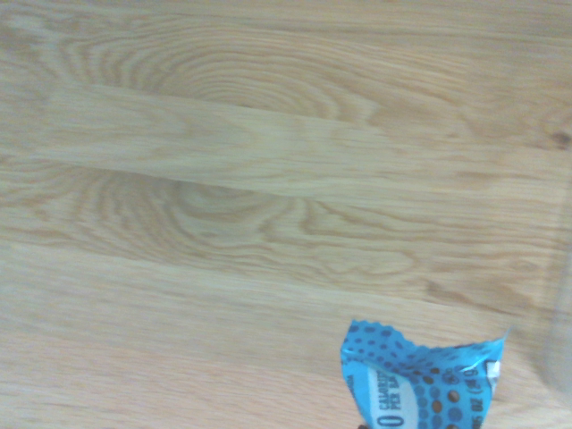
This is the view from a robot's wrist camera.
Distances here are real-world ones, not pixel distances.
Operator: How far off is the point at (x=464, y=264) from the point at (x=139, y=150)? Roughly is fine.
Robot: approximately 0.21 metres
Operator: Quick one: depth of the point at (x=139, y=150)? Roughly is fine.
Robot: approximately 0.34 metres
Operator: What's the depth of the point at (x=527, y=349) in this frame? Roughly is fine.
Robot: approximately 0.32 metres
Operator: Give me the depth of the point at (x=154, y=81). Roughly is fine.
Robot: approximately 0.34 metres
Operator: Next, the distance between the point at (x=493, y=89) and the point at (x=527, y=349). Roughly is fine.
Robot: approximately 0.16 metres
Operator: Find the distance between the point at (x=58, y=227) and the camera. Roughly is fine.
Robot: approximately 0.33 metres
